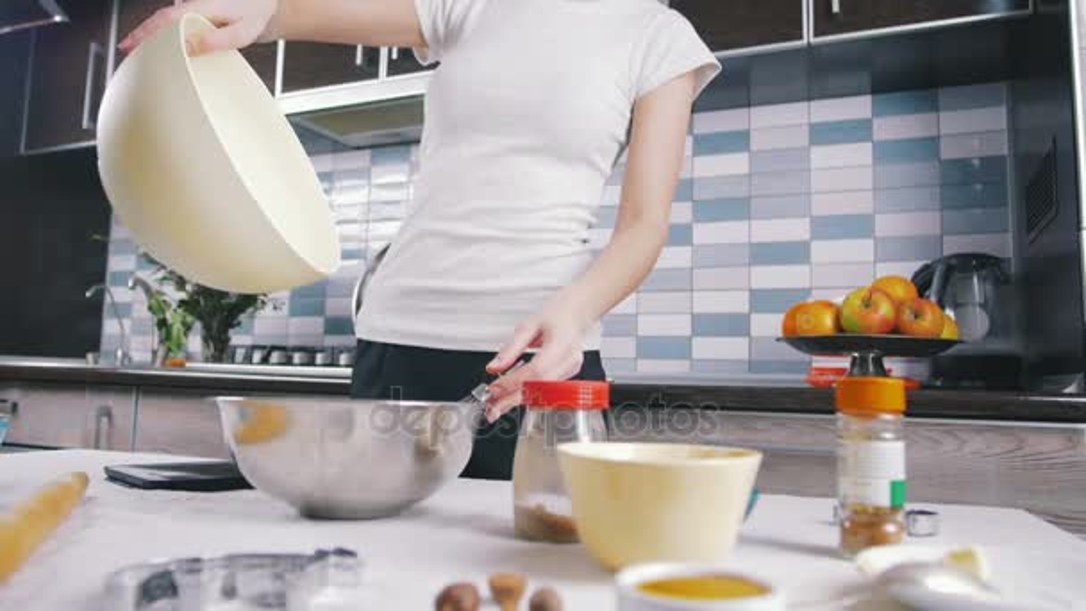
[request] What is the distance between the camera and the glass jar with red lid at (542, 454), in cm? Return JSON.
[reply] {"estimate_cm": 93}
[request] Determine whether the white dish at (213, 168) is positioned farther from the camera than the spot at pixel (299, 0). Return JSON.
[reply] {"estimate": false}
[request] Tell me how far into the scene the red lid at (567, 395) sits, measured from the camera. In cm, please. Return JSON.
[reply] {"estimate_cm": 90}
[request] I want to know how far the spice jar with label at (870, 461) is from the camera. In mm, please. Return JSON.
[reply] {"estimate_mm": 852}
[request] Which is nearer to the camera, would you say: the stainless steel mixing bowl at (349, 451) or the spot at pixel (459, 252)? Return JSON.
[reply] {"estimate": "stainless steel mixing bowl at (349, 451)"}
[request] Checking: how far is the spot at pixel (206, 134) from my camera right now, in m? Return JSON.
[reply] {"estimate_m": 0.91}
